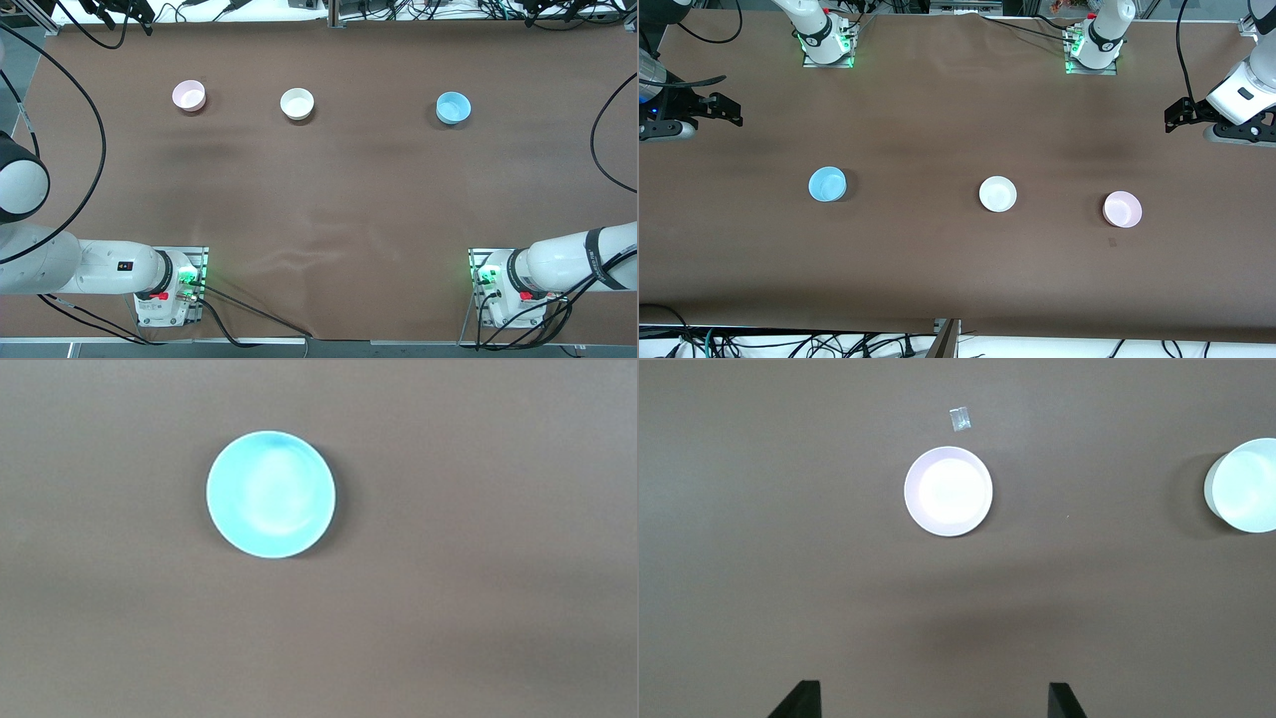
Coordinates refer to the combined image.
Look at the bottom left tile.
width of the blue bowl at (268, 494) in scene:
12.4 cm
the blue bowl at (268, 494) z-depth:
55.4 cm
